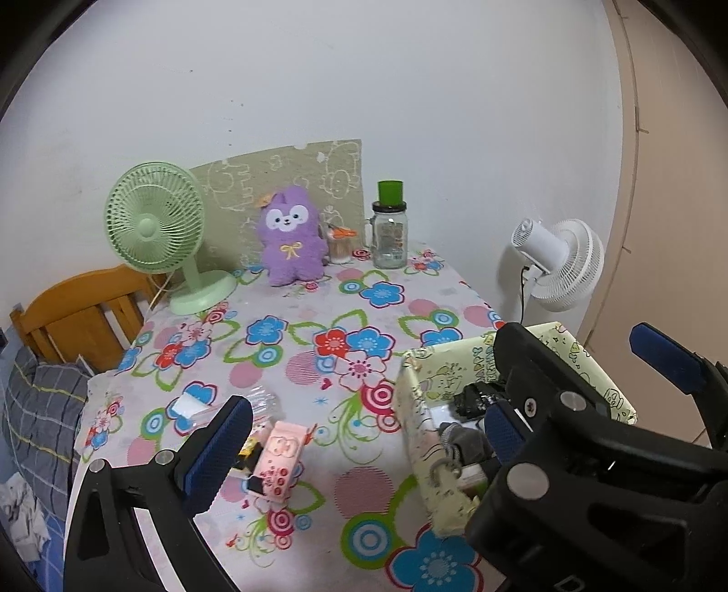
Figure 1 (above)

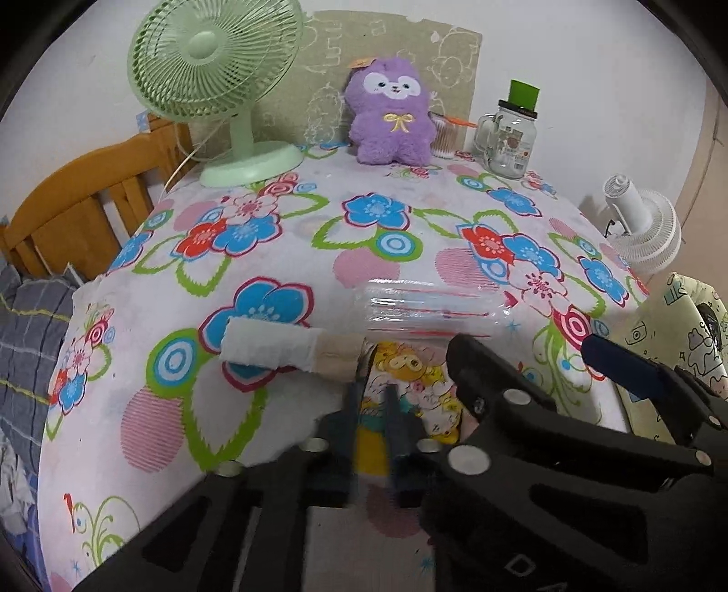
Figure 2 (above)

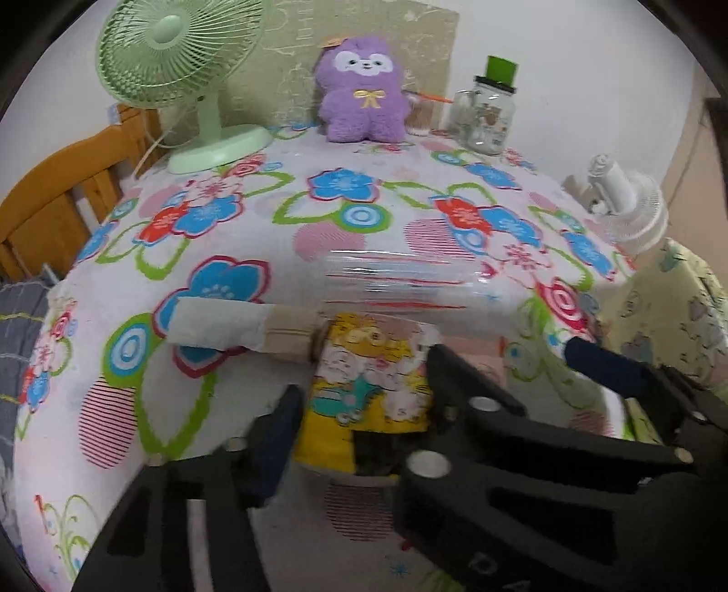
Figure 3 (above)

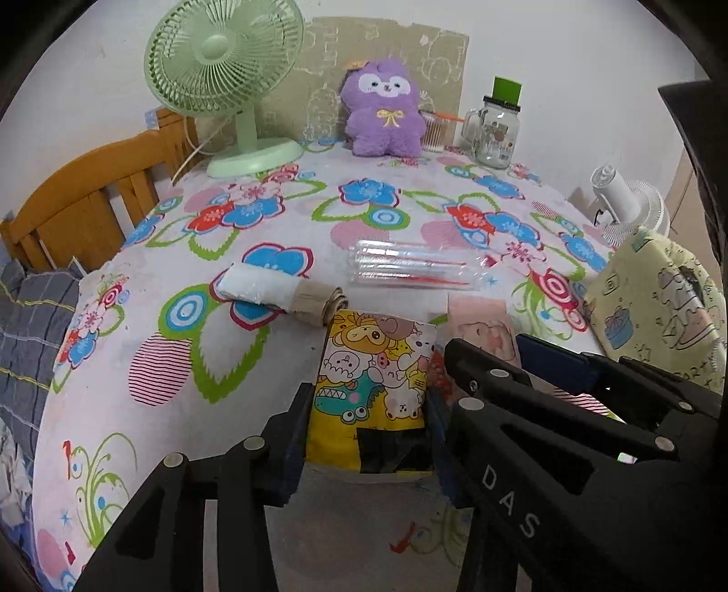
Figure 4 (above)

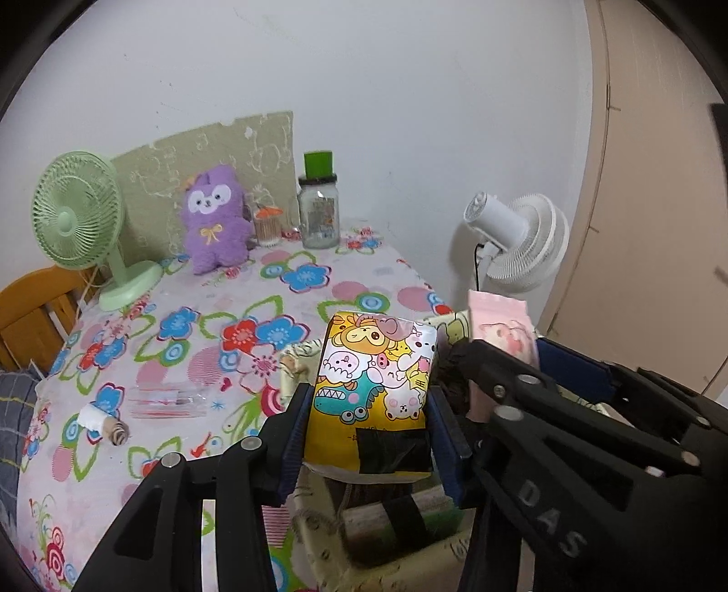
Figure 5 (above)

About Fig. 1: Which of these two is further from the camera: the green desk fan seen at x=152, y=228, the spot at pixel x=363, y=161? spot at pixel x=363, y=161
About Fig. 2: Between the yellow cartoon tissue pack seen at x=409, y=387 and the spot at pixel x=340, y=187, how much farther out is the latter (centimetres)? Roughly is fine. 19
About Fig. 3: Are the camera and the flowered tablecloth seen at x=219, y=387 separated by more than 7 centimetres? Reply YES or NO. YES
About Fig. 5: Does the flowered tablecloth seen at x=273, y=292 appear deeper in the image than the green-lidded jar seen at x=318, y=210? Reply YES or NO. NO
